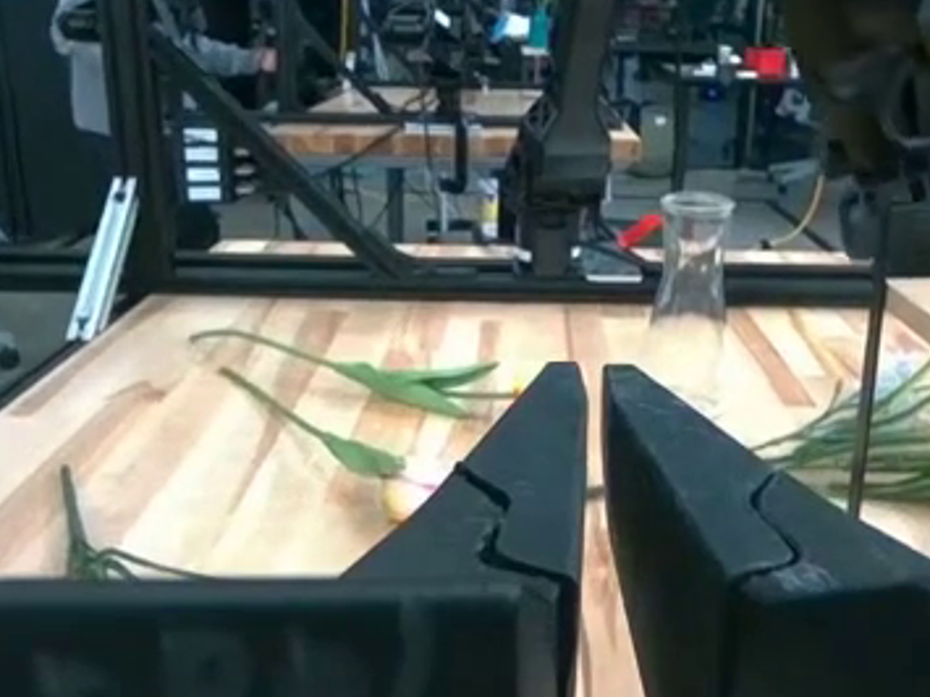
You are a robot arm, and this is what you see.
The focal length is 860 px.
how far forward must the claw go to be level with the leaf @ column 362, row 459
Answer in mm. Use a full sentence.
The along-axis distance from the fingertips to the leaf @ column 362, row 459 works out to 319 millimeters.

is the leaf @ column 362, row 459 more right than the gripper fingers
Nope.

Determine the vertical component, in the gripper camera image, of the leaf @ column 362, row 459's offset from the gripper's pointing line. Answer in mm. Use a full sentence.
On the wrist cam picture, the leaf @ column 362, row 459 is away from where the fingers aim, vertically, by 221 millimeters down.

